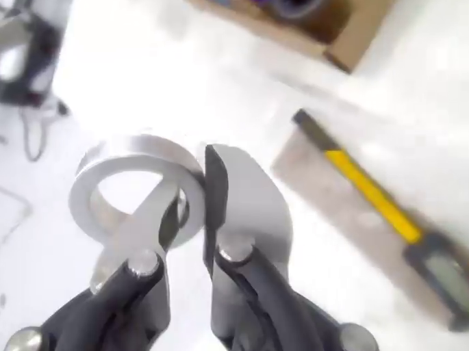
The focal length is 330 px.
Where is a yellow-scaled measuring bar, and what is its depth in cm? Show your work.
Location: (381, 201)
Edge pixels: (297, 113), (418, 240)
Apparent size = sqrt((418 - 297)**2 + (240 - 113)**2) = 175 px
Physical size ~ 16.1 cm
Distance = focal length * physical size / apparent size = 330 * 16.1 / 175 = 30.4 cm
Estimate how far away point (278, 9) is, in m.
0.289
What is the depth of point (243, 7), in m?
0.364
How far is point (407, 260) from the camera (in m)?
0.263
